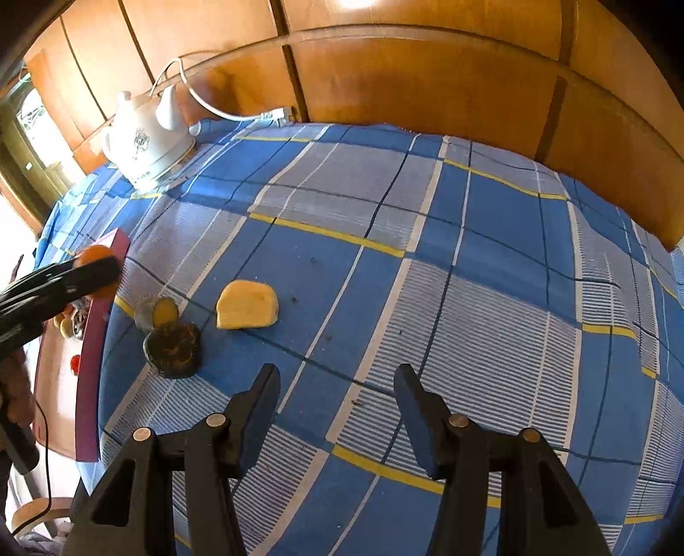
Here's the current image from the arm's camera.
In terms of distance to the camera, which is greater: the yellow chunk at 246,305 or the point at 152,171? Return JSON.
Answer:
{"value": "point at 152,171"}
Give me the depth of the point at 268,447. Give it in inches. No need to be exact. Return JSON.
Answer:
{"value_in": 6}
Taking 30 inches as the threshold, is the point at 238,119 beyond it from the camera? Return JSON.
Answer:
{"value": false}
